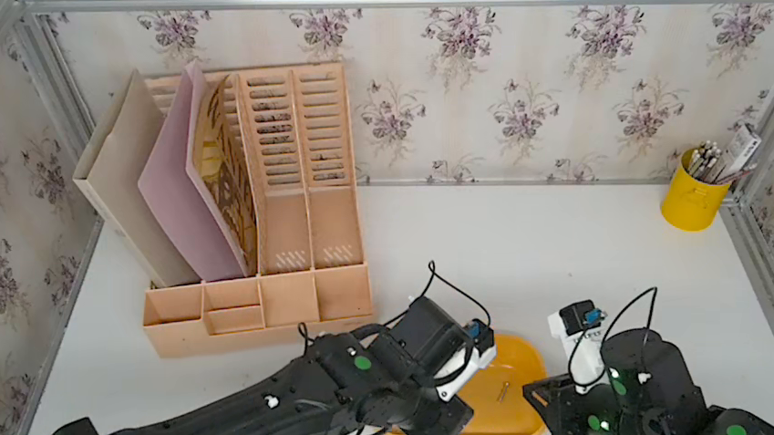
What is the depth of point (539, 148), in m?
1.220
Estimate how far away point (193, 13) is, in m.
1.025
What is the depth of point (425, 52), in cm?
107.8
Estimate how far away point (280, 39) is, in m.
1.063
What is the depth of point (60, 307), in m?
1.107
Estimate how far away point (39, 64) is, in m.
1.019
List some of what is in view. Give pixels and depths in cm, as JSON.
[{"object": "pens in cup", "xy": [725, 166], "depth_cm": 109.5}, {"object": "yellow pen holder cup", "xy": [691, 201], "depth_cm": 111.5}, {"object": "beige folder", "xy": [113, 168], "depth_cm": 84.8}, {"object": "pink folder", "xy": [209, 253], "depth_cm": 97.4}, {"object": "pink desk file organizer", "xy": [273, 168], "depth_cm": 116.4}]
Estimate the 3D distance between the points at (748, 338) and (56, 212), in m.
1.143
